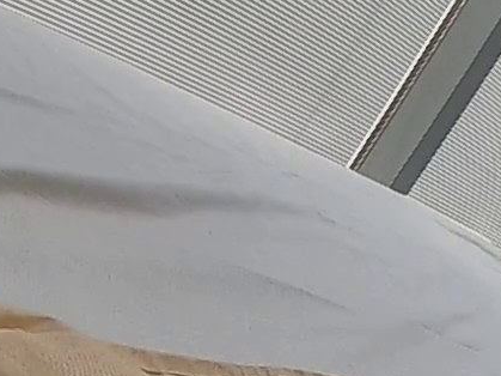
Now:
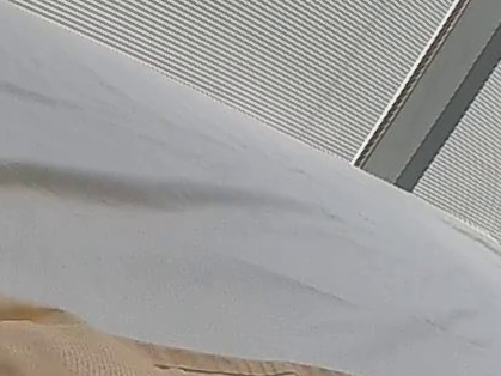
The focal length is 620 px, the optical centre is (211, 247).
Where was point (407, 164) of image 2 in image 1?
[402, 167]
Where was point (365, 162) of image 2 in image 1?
[360, 165]
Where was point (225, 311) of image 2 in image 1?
[219, 317]
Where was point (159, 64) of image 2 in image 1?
[155, 67]
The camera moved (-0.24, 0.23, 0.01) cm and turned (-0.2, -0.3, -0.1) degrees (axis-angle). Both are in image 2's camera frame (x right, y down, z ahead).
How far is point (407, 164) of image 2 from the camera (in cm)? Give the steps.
In image 1: (402, 167)
Lens distortion: too large to triangulate
Estimated depth ≈ 144.7 cm
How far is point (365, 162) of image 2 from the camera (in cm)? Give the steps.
In image 1: (360, 165)
Lens distortion: small
Without the rotation = (360, 165) rotated by (0.2, 0.3, 0.1) degrees = (364, 163)
Disparity in x = 364 − 365 = -1 px, too small to triangulate
Estimated depth ≈ 154.2 cm
